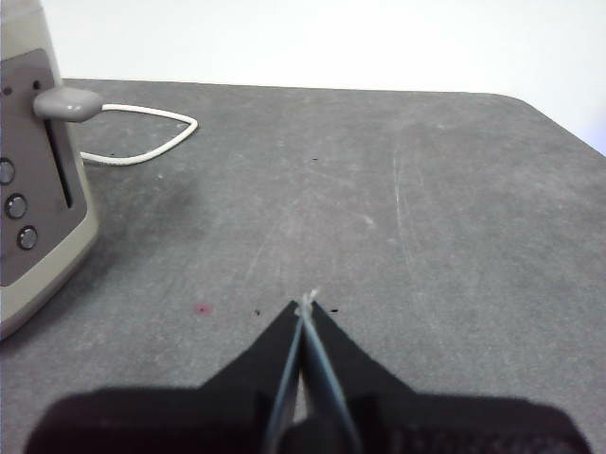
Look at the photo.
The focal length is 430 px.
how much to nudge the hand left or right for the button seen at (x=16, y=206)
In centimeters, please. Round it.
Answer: 16 centimeters left
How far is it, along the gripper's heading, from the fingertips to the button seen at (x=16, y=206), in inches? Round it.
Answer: 4 inches
